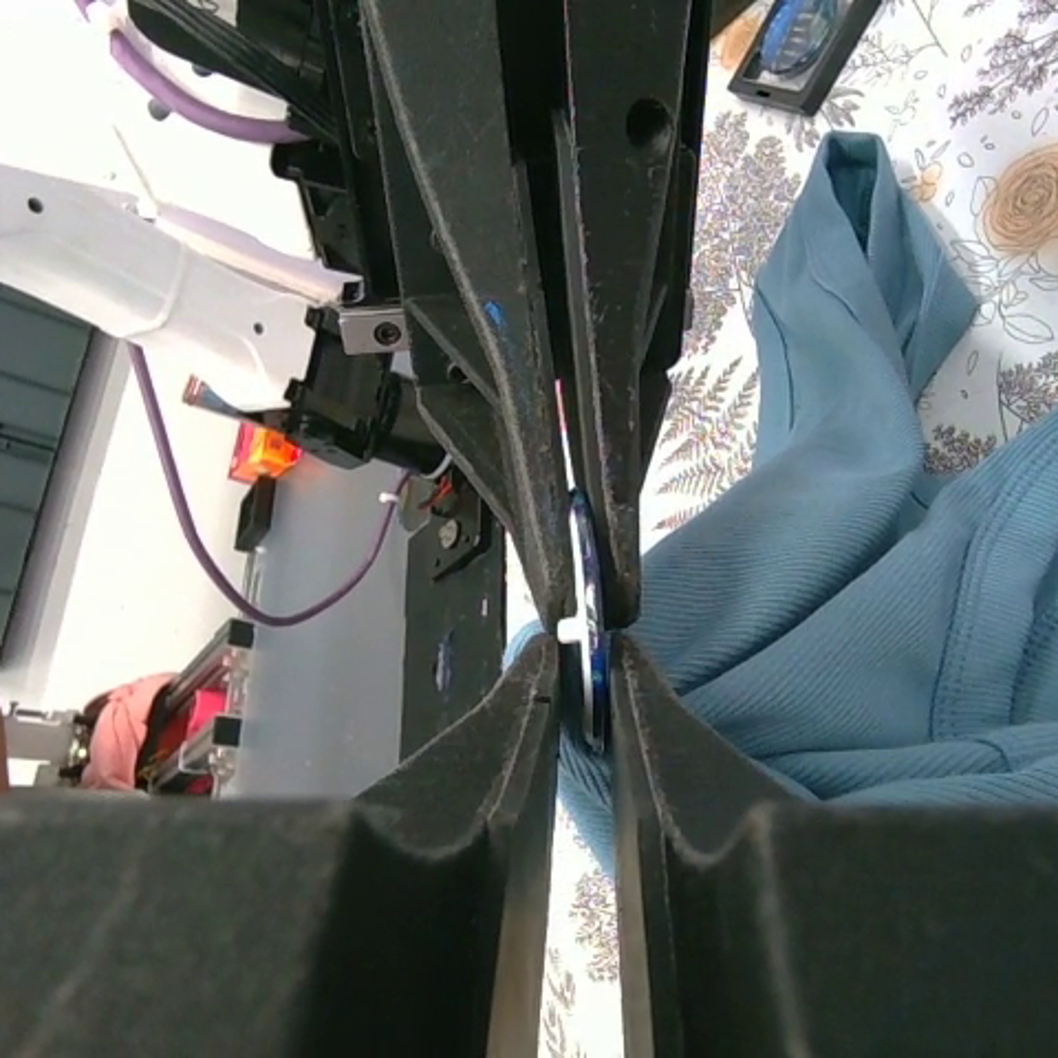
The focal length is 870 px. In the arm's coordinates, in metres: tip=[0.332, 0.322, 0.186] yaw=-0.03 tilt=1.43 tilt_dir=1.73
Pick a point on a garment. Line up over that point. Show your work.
Garment: pixel (889, 629)
Going straight down, the gripper lands at: (892, 732)
Error right in the picture ~ 0.001 m
Error up in the picture ~ 0.026 m
Picture right, in the arm's axes = (cos(yaw), sin(yaw)) = (cos(-0.03), sin(-0.03)) = (1.000, -0.030)
Picture up, in the arm's axes = (-sin(yaw), cos(yaw)) = (0.030, 1.000)
Move = error right * picture right + error up * picture up = 0.001 * (1.000, -0.030) + 0.026 * (0.030, 1.000) = (0.002, 0.026) m
New position = tip + move = (0.332, 0.322) + (0.002, 0.026) = (0.334, 0.348) m
Distance to move = sqrt(0.002**2 + 0.026**2) = 0.026 m
Lined up to begin with (within 0.02 m)? 0.026 >= 0.02, so no
